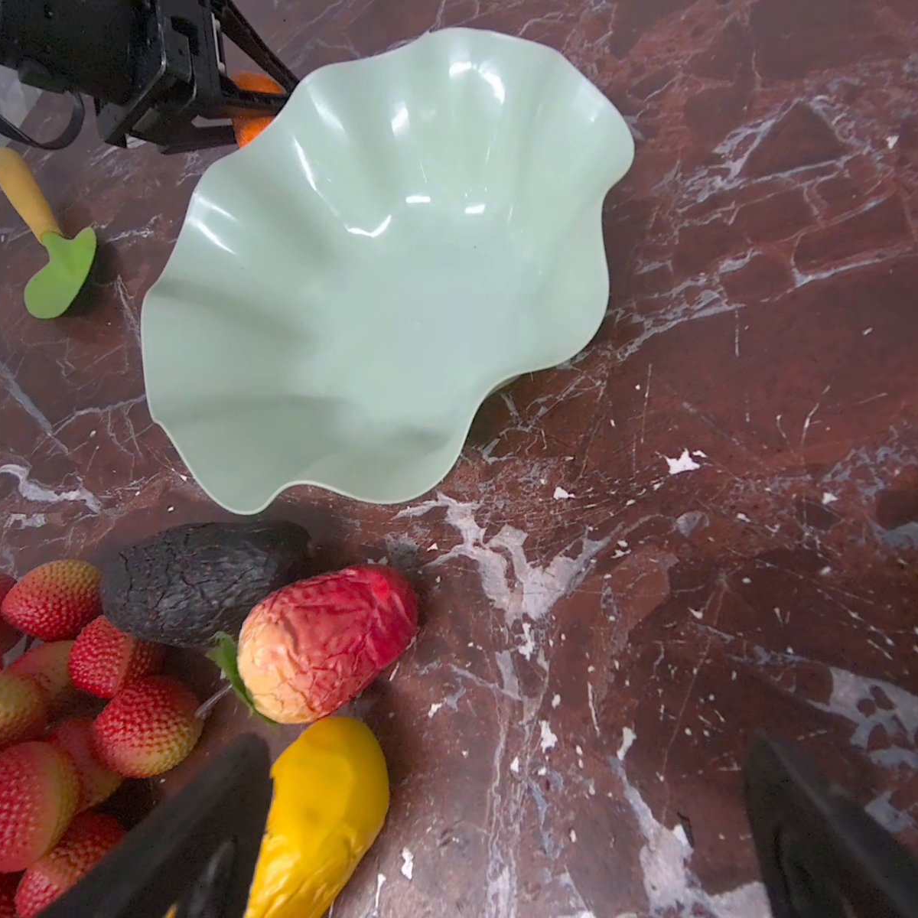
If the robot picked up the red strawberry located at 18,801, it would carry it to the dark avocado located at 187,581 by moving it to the right in the frame.
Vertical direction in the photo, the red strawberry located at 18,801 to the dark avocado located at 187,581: up.
